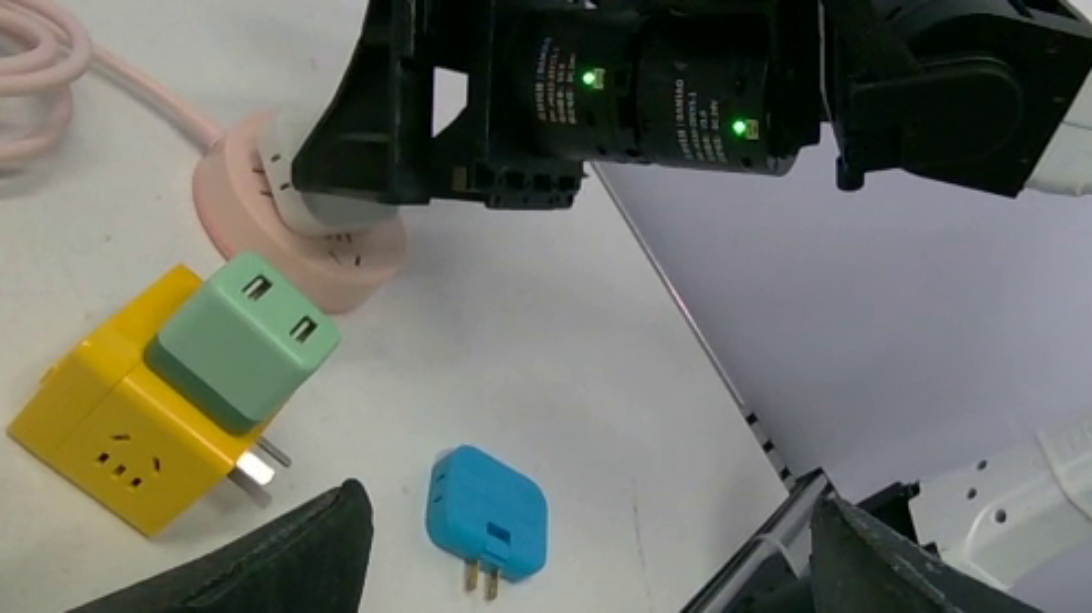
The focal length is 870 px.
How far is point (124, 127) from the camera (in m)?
0.385
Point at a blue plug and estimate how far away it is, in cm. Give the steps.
Pixel: (485, 514)
Edges: (444, 456), (530, 577)
Apparent size = √((530 − 444)² + (577 − 456)²) = 148 px
Actual size ≈ 7.3 cm
Distance = focal length × actual size / apparent size = 870 × 7.3 / 148 = 42.9 cm
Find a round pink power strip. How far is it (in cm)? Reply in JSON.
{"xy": [339, 271], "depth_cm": 40.9}
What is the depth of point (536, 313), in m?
0.579
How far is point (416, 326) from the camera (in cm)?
47.5
